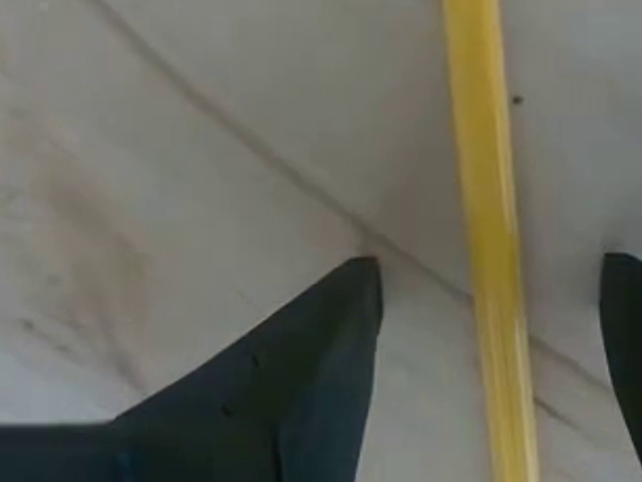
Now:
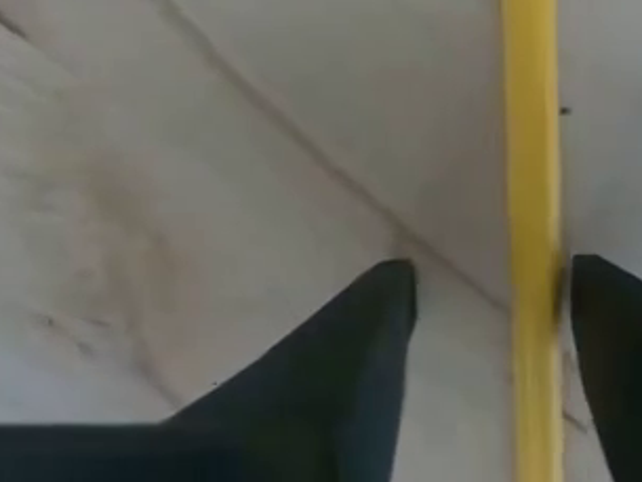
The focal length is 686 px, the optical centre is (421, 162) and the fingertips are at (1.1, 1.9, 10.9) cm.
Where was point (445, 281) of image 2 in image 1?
[411, 276]
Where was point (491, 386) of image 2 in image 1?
[460, 373]
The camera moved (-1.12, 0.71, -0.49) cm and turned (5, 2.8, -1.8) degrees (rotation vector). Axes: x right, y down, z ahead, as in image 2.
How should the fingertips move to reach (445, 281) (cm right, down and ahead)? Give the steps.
Same point in image 1: (411, 276)
Lens distortion: small
With the camera's turn undone = (411, 276) rotated by (-5, -2.8, 1.8) degrees = (372, 338)
Parallax in x = 372 - 445 = -73 px
Pixels from centre = 372 - 421 = -49 px
Depth = (focal length × move right - pixels from centre × move ahead) / parallax = (686 × (-1.12) - (-49) × (-0.49)) / (-73) = (-768.32 - 24.01) / (-73) = -792.33 / (-73) = 10.9 cm
Right of the camera = (x - centre x) × depth / focal length = (445 - 421) × 10.9 / 686 = 0.4 cm
Down from the camera = (y - centre y) × depth / focal length = (281 - 162) × 10.9 / 686 = 1.9 cm
Offset = (right, down, depth) - fingertips = (0.4, 1.9, 10.9) - (1.1, 1.9, 10.9) = (-0.7, 0.0, 0.0) cm
Between the fingers? yes
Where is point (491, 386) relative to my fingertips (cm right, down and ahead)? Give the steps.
Same point in image 1: (460, 373)
Lens distortion: small
With the camera's turn undone = (460, 373) rotated by (-5, -2.8, 1.8) degrees = (419, 441)
Parallax in x = 419 - 491 = -72 px
Pixels from centre = 419 - 421 = -2 px
Depth = (focal length × move right - pixels from centre × move ahead) / parallax = (686 × (-1.12) - (-2) × (-0.49)) / (-72) = (-768.32 - 0.98) / (-72) = -769.3 / (-72) = 10.7 cm
Right of the camera = (x - centre x) × depth / focal length = (491 - 421) × 10.7 / 686 = 1.1 cm
Down from the camera = (y - centre y) × depth / focal length = (386 - 162) × 10.7 / 686 = 3.5 cm
Offset = (right, down, depth) - fingertips = (1.1, 3.5, 10.7) - (1.1, 1.9, 10.9) = (0.0, 1.6, -0.2) cm
Between the fingers? maybe
